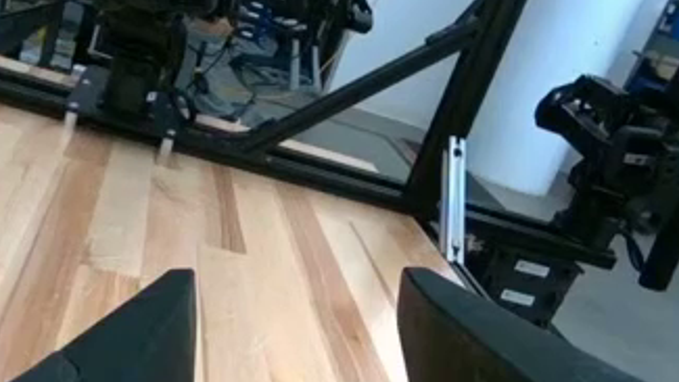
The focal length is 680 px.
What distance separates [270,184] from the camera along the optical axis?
0.759m

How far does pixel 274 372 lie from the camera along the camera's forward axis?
1.411 feet

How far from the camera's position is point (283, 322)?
49.2 cm

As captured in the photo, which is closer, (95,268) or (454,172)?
(95,268)

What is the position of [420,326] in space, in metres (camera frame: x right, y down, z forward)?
(0.011, 0.019, 0.099)

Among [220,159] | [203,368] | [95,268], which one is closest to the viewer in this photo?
[203,368]

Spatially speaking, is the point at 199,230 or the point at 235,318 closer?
the point at 235,318

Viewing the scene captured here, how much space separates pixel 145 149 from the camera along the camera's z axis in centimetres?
71.8

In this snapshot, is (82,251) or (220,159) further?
(220,159)

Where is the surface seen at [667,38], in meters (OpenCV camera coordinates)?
(2.307, -1.090, 5.168)

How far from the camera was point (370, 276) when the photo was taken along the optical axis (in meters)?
0.630

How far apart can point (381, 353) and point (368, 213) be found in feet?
0.978

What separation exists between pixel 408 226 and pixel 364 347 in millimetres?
315

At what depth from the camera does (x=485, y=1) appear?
0.773m

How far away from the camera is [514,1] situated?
0.770 meters

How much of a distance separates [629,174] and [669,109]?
0.090 m

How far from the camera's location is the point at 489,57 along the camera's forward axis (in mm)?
786

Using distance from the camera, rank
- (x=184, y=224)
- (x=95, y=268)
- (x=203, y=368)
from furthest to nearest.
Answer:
(x=184, y=224)
(x=95, y=268)
(x=203, y=368)

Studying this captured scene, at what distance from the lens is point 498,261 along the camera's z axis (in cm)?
89.1

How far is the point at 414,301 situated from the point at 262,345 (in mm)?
367

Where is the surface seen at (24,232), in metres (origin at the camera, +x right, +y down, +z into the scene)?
(-0.229, 0.031, 0.466)

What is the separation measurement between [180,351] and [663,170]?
0.870 meters

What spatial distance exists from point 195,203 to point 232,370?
0.821ft
